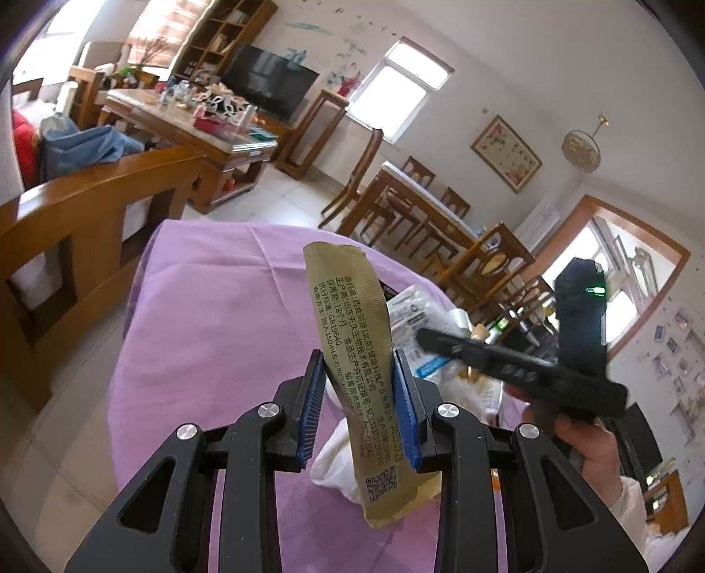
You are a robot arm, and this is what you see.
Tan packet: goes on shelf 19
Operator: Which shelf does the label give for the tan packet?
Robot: The label says shelf 19.
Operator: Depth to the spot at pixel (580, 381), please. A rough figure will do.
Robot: Approximately 0.1 m
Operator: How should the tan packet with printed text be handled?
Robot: Gently, without crushing it
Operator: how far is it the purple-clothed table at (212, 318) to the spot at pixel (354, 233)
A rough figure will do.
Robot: Approximately 2.5 m
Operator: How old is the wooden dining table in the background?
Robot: Can't tell from the photo
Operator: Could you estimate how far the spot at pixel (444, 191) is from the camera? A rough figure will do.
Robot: Approximately 3.2 m
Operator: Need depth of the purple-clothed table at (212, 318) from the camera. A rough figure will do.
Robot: Approximately 0.2 m
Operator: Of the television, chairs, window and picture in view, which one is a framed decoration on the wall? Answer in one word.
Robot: Picture
